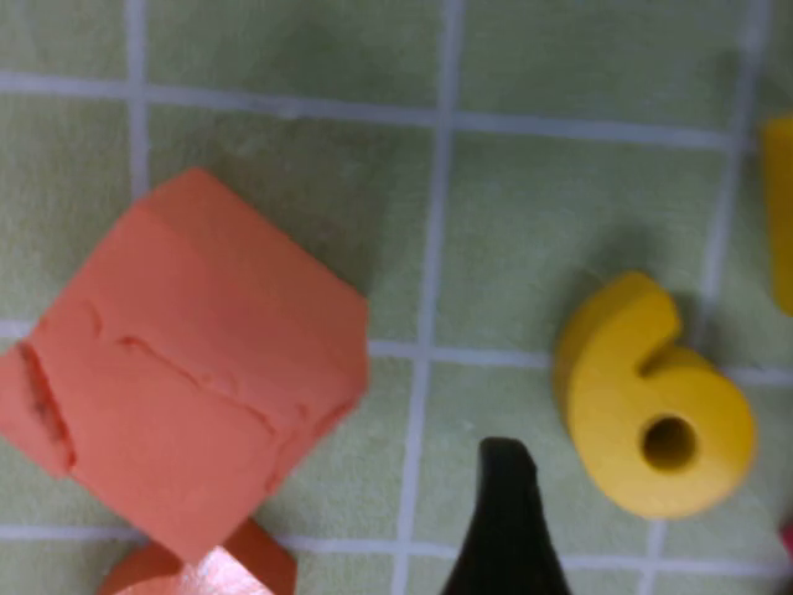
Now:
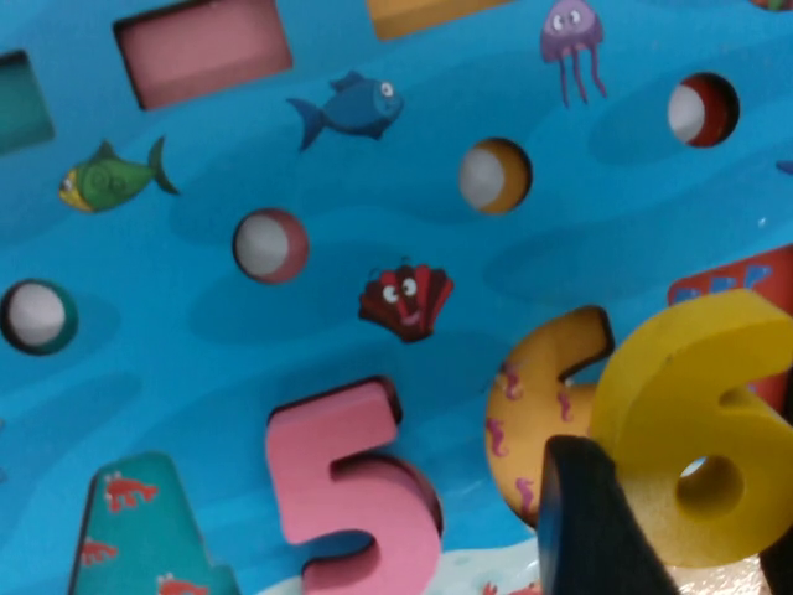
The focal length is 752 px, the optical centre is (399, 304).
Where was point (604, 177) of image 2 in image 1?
out of view
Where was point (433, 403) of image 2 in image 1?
out of view
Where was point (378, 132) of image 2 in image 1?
out of view
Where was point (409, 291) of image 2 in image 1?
out of view
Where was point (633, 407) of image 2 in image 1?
moved
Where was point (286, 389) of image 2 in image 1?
out of view
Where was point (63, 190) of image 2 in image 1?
out of view
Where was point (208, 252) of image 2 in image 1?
out of view
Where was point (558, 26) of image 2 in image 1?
out of view
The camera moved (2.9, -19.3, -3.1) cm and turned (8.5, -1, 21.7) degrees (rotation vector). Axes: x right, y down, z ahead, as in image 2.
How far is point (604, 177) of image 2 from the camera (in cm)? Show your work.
In image 1: out of view, so can't triangulate
Depth ≈ 12.6 cm
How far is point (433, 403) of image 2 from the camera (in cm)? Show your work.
In image 1: out of view, so can't triangulate
Depth ≈ 12.7 cm
